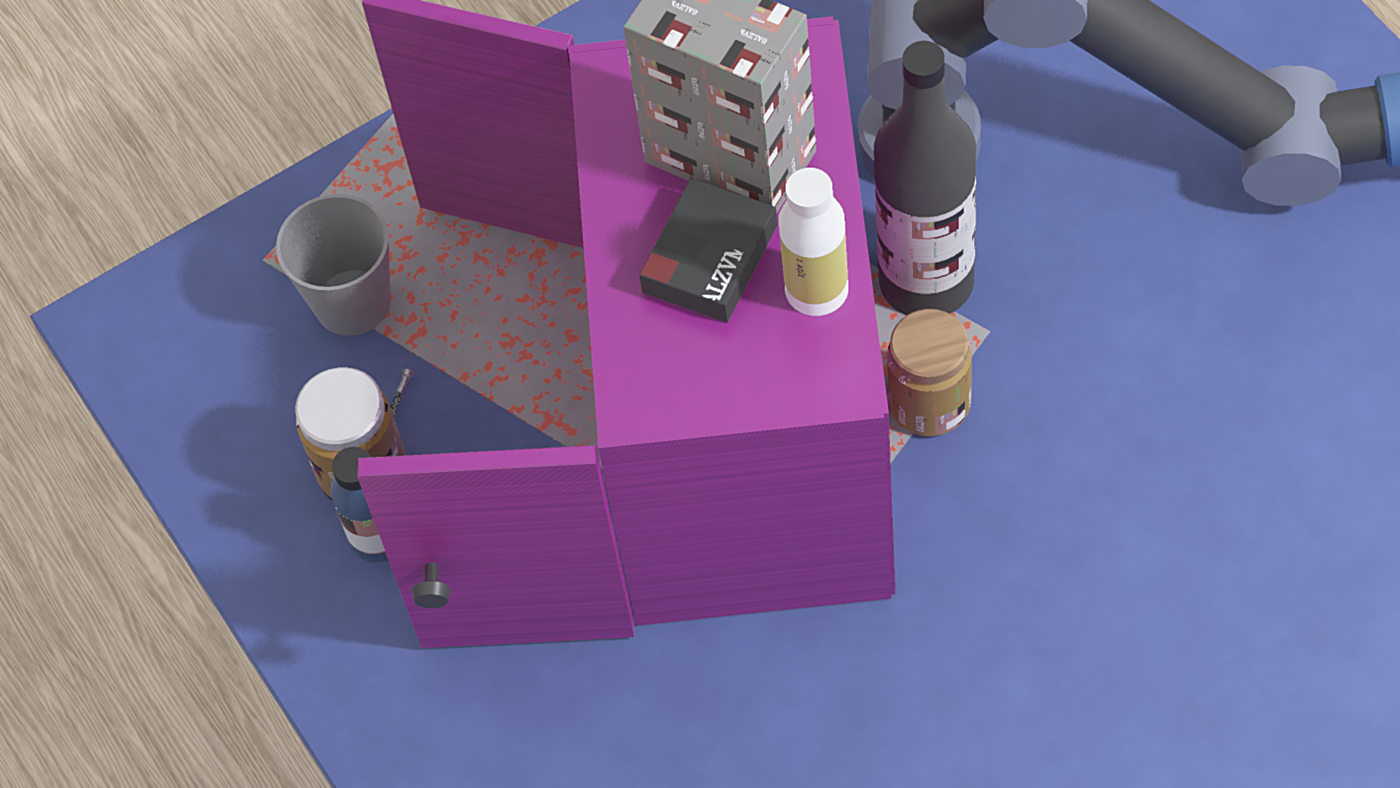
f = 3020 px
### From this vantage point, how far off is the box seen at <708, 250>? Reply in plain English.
As far as I can tell, the box seen at <708, 250> is 2.06 m from the camera.

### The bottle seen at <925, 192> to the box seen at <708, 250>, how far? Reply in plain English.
The box seen at <708, 250> lies at a distance from the bottle seen at <925, 192> of about 0.23 m.

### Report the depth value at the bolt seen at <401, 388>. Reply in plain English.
Looking through the camera, the bolt seen at <401, 388> is about 2.38 m away.

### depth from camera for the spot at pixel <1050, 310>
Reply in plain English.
The estimated depth of the spot at pixel <1050, 310> from the camera is 2.38 m.

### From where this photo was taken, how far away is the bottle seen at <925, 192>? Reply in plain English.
The depth of the bottle seen at <925, 192> is 2.22 m.

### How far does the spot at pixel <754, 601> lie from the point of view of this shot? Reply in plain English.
Looking through the camera, the spot at pixel <754, 601> is about 2.25 m away.

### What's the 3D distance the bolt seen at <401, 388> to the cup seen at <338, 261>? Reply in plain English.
Between the bolt seen at <401, 388> and the cup seen at <338, 261>, the distance is 0.13 m.

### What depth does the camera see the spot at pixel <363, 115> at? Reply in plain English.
Along the camera's viewing axis, the spot at pixel <363, 115> is 3.62 m out.

